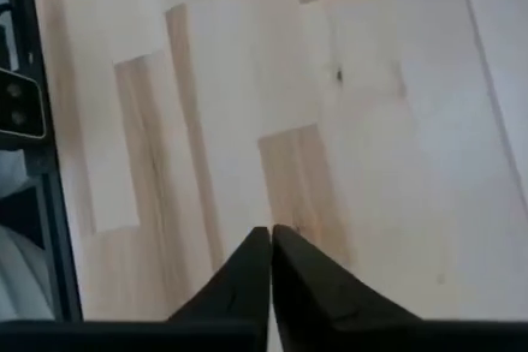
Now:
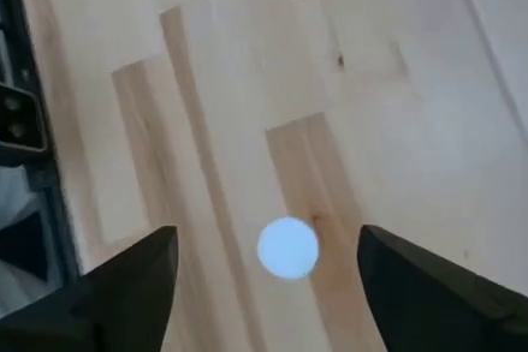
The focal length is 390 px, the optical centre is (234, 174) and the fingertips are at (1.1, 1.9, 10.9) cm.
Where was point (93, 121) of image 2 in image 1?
[92, 111]
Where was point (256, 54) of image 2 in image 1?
[256, 60]
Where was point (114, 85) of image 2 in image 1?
[116, 77]
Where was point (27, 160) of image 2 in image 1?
[26, 145]
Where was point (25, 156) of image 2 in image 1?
[25, 142]
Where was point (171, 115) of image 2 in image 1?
[168, 114]
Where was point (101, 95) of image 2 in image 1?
[102, 85]
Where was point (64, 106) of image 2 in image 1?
[65, 92]
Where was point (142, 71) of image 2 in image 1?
[144, 66]
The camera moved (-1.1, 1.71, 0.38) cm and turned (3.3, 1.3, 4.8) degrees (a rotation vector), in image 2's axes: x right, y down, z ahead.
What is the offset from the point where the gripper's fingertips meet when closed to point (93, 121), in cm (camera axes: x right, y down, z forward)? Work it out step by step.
Same point in image 1: (92, 111)
Lens distortion: small
Corrected for the turn = (92, 111) rotated by (-3.3, -1.3, -4.8) degrees = (79, 146)
Shift in y = 146 − 121 = 25 px
Pixels from centre = 146 − 174 = -28 px
Depth = (focal length × move down − pixels from centre × move ahead) ÷ shift = (390 × 1.71 − (-28) × 0.38) ÷ 25 = (666.9 − (-10.64)) ÷ 25 = 677.54 ÷ 25 = 27.1 cm
Right of the camera = (x − centre x) × depth ÷ focal length = (93 − 234) × 27.1 ÷ 390 = -9.8 cm
Down from the camera = (y − centre y) × depth ÷ focal length = (121 − 174) × 27.1 ÷ 390 = -3.7 cm
Offset = (right, down, depth) − fingertips = (-9.8, -3.7, 27.1) − (1.1, 1.9, 10.9) = (-10.9, -5.6, 16.2) cm
Between the fingers? no
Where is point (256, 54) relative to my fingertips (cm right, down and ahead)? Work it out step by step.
Same point in image 1: (256, 60)
Lens distortion: small
Corrected for the turn = (256, 60) rotated by (-3.3, -1.3, -4.8) degrees = (238, 83)
Shift in y = 83 − 54 = 29 px
Pixels from centre = 83 − 174 = -91 px
Depth = (focal length × move down − pixels from centre × move ahead) ÷ shift = (390 × 1.71 − (-91) × 0.38) ÷ 29 = (666.9 − (-34.58)) ÷ 29 = 701.48 ÷ 29 = 24.2 cm
Right of the camera = (x − centre x) × depth ÷ focal length = (256 − 234) × 24.2 ÷ 390 = 1.4 cm
Down from the camera = (y − centre y) × depth ÷ focal length = (54 − 174) × 24.2 ÷ 390 = -7.4 cm
Offset = (right, down, depth) − fingertips = (1.4, -7.4, 24.2) − (1.1, 1.9, 10.9) = (0.3, -9.3, 13.3) cm
Between the fingers? no
